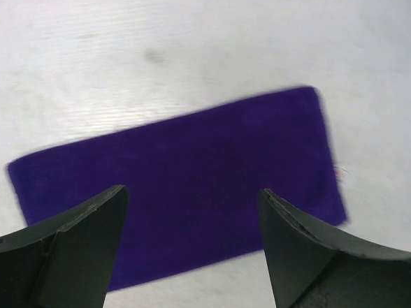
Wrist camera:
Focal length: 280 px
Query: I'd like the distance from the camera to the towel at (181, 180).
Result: ~264 mm.
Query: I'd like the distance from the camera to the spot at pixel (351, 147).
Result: ~284 mm.
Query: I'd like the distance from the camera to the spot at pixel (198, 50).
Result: ~266 mm.
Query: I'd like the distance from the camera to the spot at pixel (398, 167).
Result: ~289 mm.
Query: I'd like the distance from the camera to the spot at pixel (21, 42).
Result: ~252 mm.
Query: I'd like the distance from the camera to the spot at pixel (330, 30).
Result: ~276 mm.
